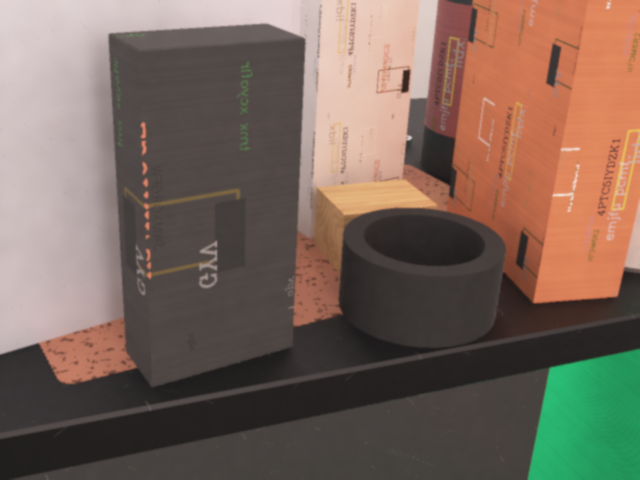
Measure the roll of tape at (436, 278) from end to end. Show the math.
Actual span ≈ 9.6 cm
Edge pixels: (341, 268), (499, 286)
Span in pixels = √((499 − 341)² + (286 − 268)²) = 159 px
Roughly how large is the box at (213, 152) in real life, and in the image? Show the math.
Actual span ≈ 18.2 cm
Edge pixels: (206, 27), (225, 365)
Span in pixels = √((225 − 206)² + (365 − 27)²) = 339 px
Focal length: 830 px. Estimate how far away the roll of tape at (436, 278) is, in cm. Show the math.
Depth = focal length × actual span / span in pixels = 830 × 9.6 / 159 = 50.1 cm
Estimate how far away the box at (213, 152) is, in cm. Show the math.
Depth = focal length × actual span / span in pixels = 830 × 18.2 / 339 = 44.6 cm
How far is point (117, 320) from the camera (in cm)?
50.5
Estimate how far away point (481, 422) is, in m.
1.589
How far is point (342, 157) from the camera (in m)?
0.614
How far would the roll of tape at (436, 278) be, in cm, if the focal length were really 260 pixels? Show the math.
Depth = focal length × actual span / span in pixels = 260 × 9.6 / 159 = 15.7 cm
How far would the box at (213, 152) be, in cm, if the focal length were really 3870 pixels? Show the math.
Depth = focal length × actual span / span in pixels = 3870 × 18.2 / 339 = 207.8 cm
